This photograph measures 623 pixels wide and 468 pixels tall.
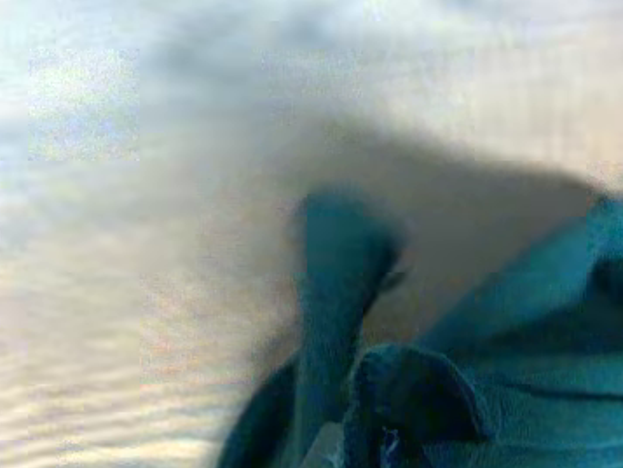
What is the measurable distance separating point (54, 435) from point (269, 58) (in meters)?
0.266

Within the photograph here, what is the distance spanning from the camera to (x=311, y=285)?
330mm

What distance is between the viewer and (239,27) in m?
0.403

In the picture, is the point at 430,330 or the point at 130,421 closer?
the point at 430,330

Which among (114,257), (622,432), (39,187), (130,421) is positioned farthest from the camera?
(39,187)

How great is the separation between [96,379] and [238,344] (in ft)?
0.272

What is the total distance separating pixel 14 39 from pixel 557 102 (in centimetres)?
37.6

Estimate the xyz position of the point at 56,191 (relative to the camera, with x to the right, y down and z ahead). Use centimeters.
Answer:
(-16.1, -2.7, 37.8)

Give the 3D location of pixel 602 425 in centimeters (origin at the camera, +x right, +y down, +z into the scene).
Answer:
(14.5, 9.5, 26.5)

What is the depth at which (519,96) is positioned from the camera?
1.176ft

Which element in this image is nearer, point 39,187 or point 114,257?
point 114,257

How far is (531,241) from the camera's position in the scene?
0.327m

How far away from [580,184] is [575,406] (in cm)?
13.8

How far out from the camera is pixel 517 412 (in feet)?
0.899

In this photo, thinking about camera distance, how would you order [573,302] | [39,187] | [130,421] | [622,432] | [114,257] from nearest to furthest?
1. [622,432]
2. [573,302]
3. [130,421]
4. [114,257]
5. [39,187]

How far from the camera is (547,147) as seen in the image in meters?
0.345

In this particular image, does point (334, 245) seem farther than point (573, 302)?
Yes

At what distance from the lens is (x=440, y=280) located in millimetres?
327

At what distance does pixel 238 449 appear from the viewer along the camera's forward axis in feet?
1.017

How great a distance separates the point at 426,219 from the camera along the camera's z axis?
34.0 cm

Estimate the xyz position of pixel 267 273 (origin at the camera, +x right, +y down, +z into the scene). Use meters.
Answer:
(-0.025, 0.024, 0.342)

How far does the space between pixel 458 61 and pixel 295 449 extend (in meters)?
0.263

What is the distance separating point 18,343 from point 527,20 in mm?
383
